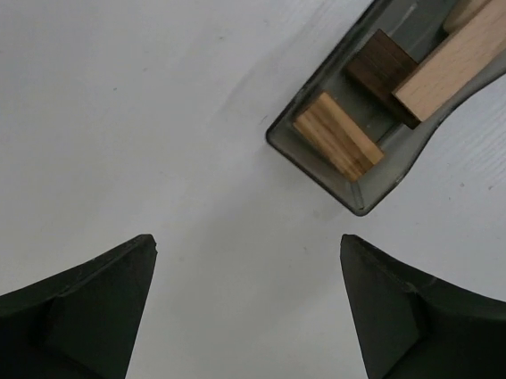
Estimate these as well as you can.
Operator: In a mirrored copy of this image, which would be further right, the pale long block seen at (466, 51) or the striped tan block seen at (336, 135)?
1) the pale long block
2) the striped tan block
Robot: 2) the striped tan block
Operator: If the gripper closed right now aiming at the pale long block seen at (466, 51), on which side of the gripper, from the camera's view, would the pale long block seen at (466, 51) be left behind, left or right?
1) right
2) left
Robot: 1) right
Operator: Coming at the striped tan block seen at (336, 135) from the side opposite the gripper: is that from the left or right in the image?
1) right
2) left
Robot: 1) right
